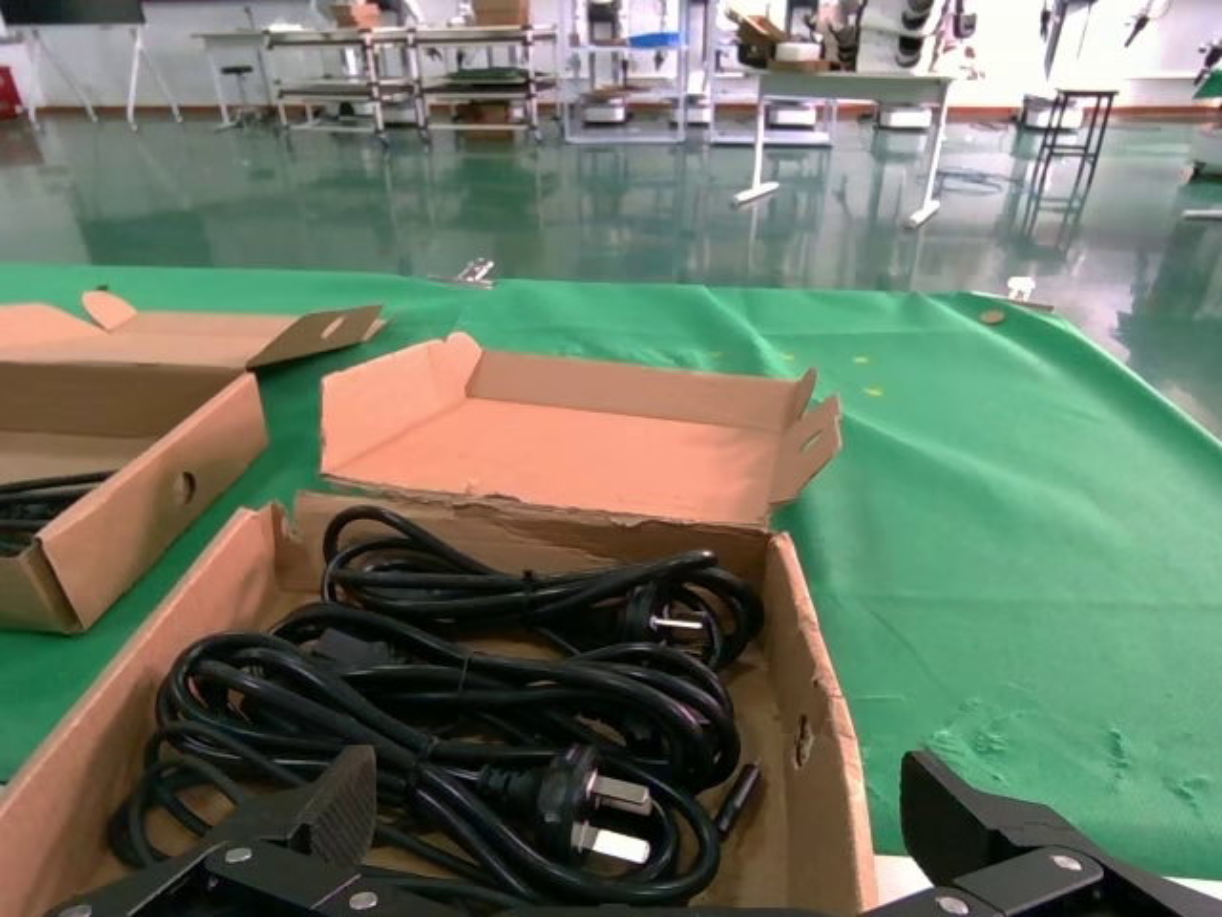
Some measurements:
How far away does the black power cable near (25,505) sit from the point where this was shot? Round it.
Looks like 39cm.
